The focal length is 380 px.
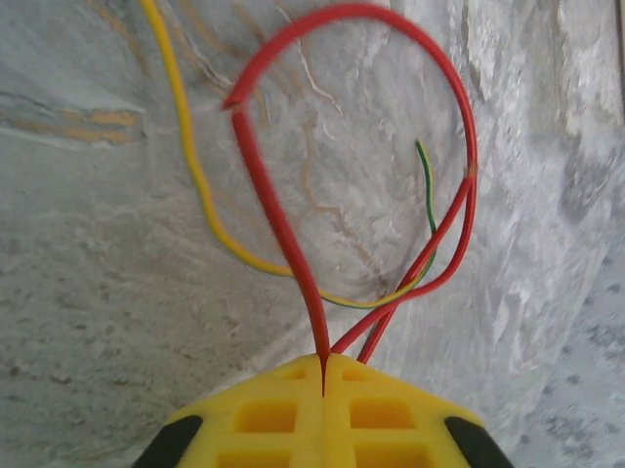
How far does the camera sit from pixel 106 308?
0.070m

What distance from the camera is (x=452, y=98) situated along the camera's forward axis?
12.4 cm

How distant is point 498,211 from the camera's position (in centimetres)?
17.7

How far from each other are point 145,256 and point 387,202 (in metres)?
0.072

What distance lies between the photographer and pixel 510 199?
7.14 inches

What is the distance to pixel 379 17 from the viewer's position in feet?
0.301

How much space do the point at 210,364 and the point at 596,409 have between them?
19.29 inches

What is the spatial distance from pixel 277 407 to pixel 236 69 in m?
0.064

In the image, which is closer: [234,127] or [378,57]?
[234,127]

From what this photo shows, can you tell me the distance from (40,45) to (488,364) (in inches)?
10.22

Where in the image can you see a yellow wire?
(190,157)

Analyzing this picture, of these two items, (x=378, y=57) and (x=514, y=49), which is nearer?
(x=378, y=57)

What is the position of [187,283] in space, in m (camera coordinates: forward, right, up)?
(0.080, -0.027, -0.010)

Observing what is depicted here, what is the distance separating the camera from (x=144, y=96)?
0.064 m

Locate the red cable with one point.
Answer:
[470,130]

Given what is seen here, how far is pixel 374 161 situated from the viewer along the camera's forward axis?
107 mm

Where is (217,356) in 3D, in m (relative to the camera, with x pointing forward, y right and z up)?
(0.091, -0.024, -0.029)

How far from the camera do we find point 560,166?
0.215 metres

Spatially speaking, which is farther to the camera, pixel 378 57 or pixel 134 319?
pixel 378 57
